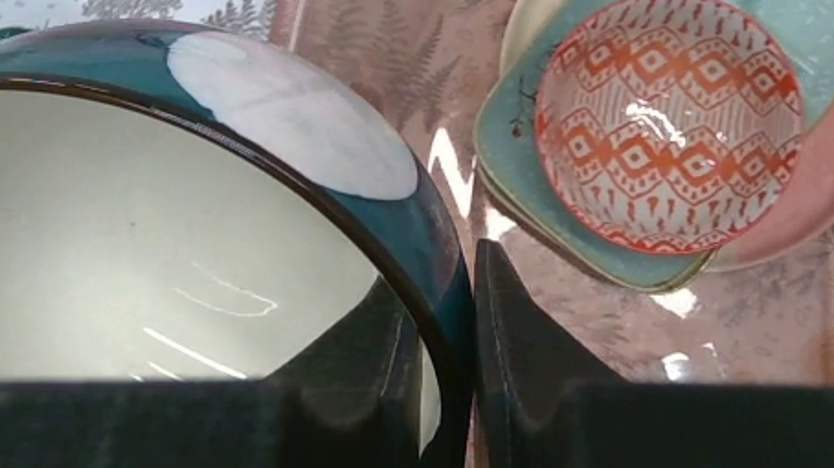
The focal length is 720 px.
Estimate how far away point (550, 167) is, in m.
0.33
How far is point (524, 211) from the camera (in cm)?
36.7
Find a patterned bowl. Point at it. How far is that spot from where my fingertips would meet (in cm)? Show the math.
Where the fingertips would meet: pixel (451, 256), depth ≈ 14.9 cm
Patterned bowl: pixel (667, 109), depth ≈ 36.5 cm
Forward = object depth - fingertip depth = 36.5 - 14.9 = 21.6 cm
Right of the fingertips ≈ 10.7 cm
Down from the fingertips ≈ -4.7 cm
Straight-line distance = sqrt(forward^2 + right^2 + down^2) = sqrt(21.6^2 + 10.7^2 + (-4.7)^2) = 24.6 cm
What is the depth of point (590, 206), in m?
0.34
